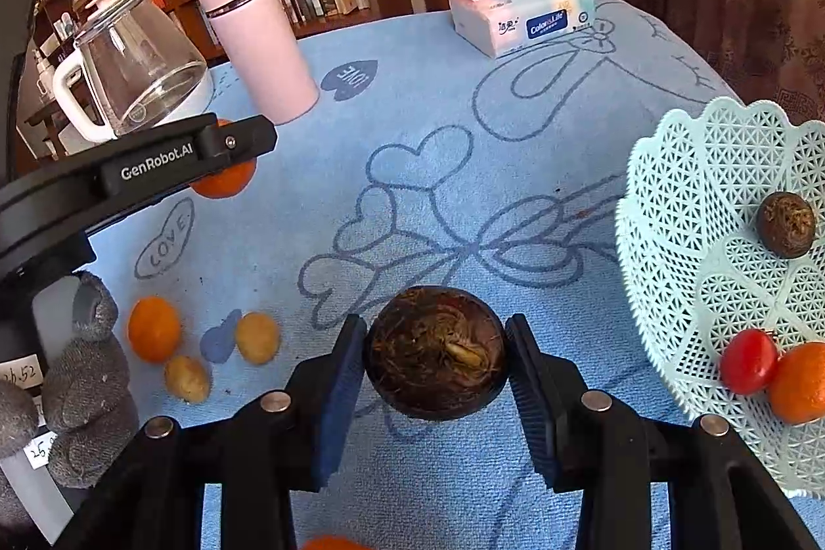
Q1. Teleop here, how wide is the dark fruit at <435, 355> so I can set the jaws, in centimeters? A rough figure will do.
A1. 4 cm

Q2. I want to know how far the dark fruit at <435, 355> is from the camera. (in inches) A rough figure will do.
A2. 4 in

